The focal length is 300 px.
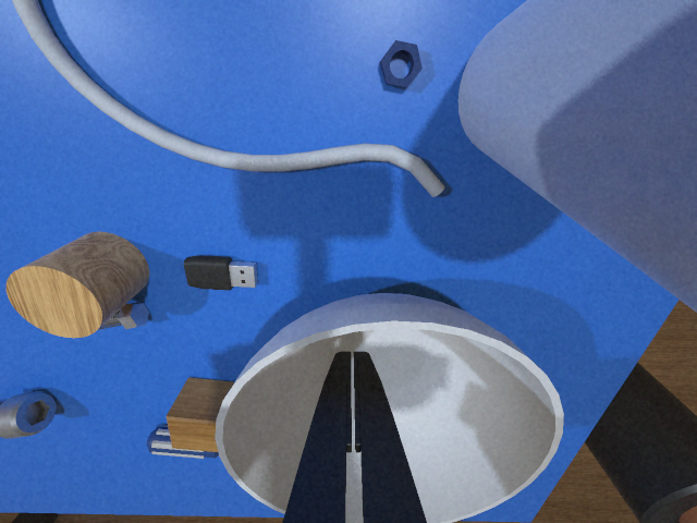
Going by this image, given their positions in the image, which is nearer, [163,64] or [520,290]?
[163,64]

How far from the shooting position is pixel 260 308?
0.538 ft

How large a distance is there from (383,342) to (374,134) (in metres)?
0.108

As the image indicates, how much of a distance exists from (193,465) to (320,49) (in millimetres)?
287

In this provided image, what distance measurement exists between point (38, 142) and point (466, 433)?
24.5cm

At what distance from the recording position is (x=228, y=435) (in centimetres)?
12.9

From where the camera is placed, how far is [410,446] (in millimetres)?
183

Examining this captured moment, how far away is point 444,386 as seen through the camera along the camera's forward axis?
0.178 meters

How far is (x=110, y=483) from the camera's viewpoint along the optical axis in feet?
0.808

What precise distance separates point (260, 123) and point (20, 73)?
3.50 inches

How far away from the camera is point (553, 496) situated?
5.988 ft

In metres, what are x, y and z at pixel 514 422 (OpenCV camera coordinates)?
(0.080, 0.077, 0.146)

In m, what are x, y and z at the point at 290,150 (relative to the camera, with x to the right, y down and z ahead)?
(-0.024, -0.046, 0.126)

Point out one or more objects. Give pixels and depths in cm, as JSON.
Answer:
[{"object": "cup", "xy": [599, 121], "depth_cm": 4.1}, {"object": "bolt", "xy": [129, 316], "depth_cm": 15.1}, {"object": "nut", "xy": [413, 60], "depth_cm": 10.6}, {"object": "USB stick", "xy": [219, 272], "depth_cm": 14.5}, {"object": "bowl", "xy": [432, 393], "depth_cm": 18.3}, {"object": "cylinder", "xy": [78, 284], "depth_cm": 11.7}]

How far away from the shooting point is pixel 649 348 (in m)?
1.266

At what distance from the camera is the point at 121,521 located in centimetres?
198.0

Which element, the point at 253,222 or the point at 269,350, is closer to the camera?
the point at 269,350
